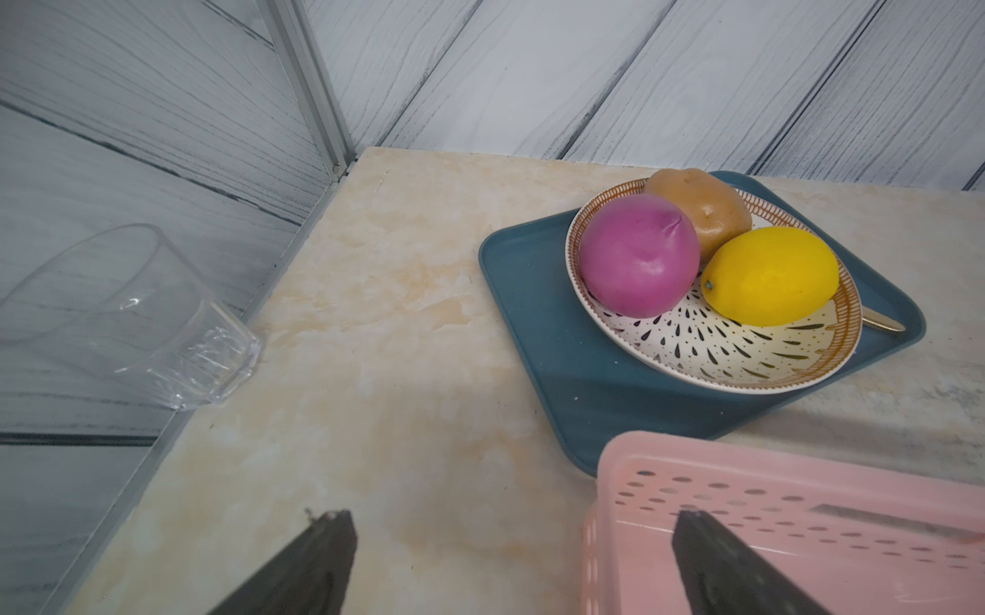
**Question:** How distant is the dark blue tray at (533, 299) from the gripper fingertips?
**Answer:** 0.199 m

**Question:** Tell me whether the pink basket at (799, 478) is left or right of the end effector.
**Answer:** right

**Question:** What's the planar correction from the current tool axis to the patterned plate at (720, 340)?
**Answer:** 0.160 m right / 0.040 m down

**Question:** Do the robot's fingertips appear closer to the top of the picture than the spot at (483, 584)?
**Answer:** yes

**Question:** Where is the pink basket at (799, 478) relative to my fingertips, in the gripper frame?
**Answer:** 0.115 m right / 0.023 m down / 0.028 m forward

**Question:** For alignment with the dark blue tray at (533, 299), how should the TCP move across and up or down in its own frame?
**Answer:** 0.029 m right / 0.028 m down

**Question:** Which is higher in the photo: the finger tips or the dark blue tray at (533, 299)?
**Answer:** the dark blue tray at (533, 299)

